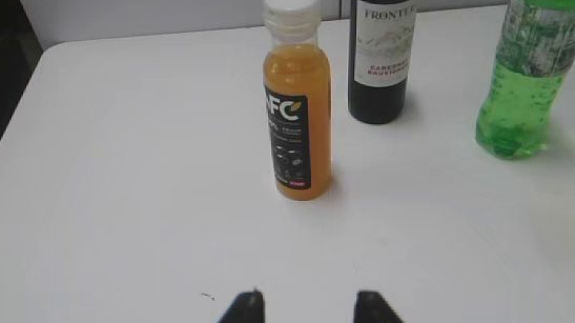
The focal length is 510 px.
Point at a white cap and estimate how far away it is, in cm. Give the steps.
Position in the image: (292, 16)
Endpoints: (264, 12), (320, 12)
Apparent size = 320 − 264 = 56 px
Real size ≈ 3.7 cm
Depth = focal length × real size / apparent size = 510 × 3.7 / 56 = 33.7 cm
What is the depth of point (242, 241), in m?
0.44
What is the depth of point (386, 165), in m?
0.50
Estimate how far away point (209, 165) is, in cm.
50.9
